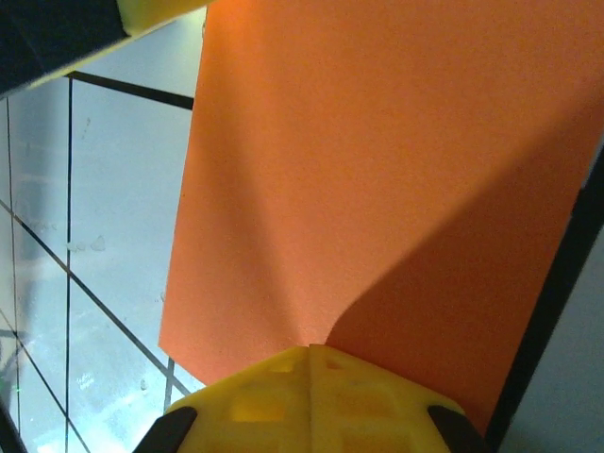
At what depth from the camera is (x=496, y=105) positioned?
63 millimetres

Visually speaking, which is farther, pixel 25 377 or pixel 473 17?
pixel 25 377

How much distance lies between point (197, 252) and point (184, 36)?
67 millimetres

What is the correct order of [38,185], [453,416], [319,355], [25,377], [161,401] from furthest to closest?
1. [25,377]
2. [38,185]
3. [161,401]
4. [319,355]
5. [453,416]

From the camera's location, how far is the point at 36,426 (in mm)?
278

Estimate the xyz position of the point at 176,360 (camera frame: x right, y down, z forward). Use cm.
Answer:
(-4.5, 4.7, 13.5)

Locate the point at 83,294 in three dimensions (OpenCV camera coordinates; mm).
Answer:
(-112, 33, 189)

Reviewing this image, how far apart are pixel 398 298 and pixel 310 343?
1.02 inches

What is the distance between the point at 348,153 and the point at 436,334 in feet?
0.14

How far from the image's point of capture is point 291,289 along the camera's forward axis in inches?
3.74

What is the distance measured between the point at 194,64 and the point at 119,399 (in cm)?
15.5

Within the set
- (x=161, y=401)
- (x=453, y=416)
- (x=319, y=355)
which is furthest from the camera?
(x=161, y=401)

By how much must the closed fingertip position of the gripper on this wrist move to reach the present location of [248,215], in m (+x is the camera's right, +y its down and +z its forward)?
(-0.017, -0.038, 0.009)

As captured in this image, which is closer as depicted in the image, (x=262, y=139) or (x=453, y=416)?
(x=453, y=416)

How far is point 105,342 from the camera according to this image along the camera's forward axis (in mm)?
179

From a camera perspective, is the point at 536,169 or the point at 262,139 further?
the point at 262,139

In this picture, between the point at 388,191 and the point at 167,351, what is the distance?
106 millimetres

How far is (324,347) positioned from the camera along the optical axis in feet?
0.29

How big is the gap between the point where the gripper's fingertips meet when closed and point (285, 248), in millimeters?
30

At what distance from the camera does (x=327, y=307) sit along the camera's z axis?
8.8 centimetres

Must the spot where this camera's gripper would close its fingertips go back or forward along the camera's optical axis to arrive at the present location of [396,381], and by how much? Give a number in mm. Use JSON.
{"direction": "back", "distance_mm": 22}

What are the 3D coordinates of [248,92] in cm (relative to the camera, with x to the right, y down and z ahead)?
(-1.4, -3.6, 9.8)

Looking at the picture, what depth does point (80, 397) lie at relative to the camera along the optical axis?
210mm

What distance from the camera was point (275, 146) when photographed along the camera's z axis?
0.310 ft

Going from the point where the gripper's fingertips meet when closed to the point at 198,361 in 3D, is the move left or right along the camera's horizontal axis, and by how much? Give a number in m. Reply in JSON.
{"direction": "left", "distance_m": 0.037}

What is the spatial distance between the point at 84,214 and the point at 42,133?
63 millimetres

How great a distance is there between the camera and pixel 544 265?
0.06 metres
